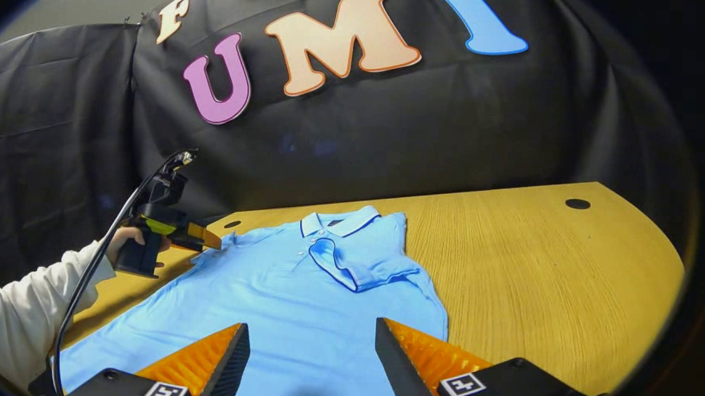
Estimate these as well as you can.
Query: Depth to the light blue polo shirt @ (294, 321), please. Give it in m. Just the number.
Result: 0.235
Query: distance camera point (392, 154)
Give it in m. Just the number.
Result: 0.612
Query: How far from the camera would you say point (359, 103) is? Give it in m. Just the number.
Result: 0.587
